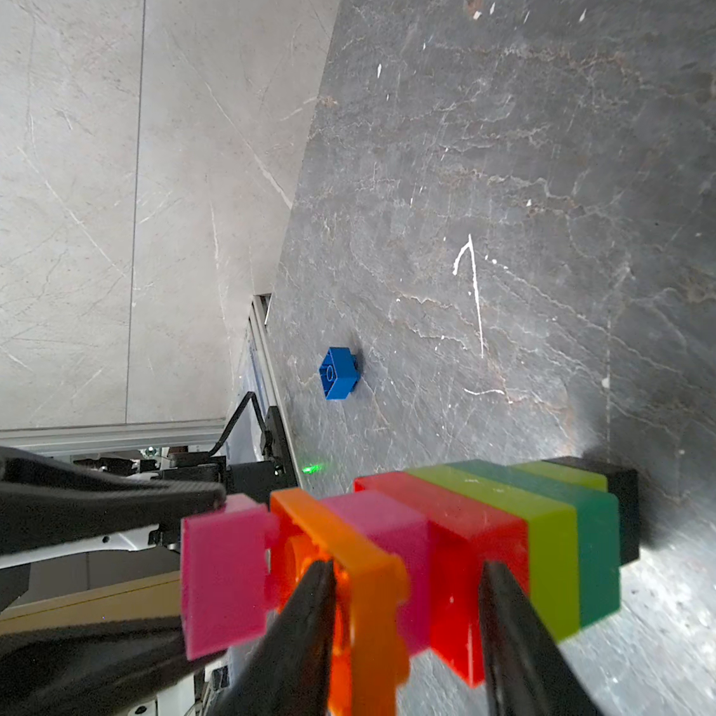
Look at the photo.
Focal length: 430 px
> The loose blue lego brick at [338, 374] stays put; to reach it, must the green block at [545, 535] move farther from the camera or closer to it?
farther
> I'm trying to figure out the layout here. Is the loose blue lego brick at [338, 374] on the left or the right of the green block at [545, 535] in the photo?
left
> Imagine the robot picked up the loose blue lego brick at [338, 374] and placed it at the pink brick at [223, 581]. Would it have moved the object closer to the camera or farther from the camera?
closer
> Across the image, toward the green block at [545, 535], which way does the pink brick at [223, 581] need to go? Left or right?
right
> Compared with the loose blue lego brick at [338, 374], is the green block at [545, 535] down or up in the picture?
down
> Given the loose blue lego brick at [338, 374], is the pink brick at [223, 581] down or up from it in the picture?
down
